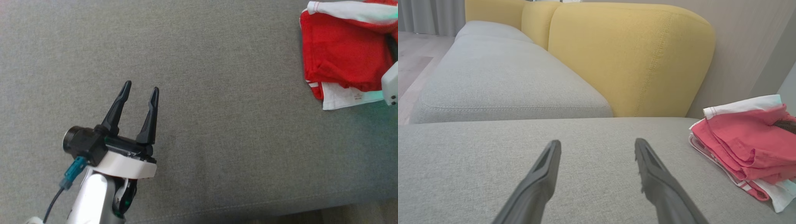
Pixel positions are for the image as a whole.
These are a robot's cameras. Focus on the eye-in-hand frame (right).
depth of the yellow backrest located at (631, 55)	65.4cm
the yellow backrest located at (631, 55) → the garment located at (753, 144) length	45.5cm
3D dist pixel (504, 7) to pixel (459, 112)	240.2cm
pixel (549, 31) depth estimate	151.4cm
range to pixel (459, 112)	42.8cm
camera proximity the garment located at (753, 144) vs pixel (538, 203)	Pixel (538, 203)
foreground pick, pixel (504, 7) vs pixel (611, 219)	Pixel (611, 219)
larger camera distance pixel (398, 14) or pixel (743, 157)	Pixel (398, 14)
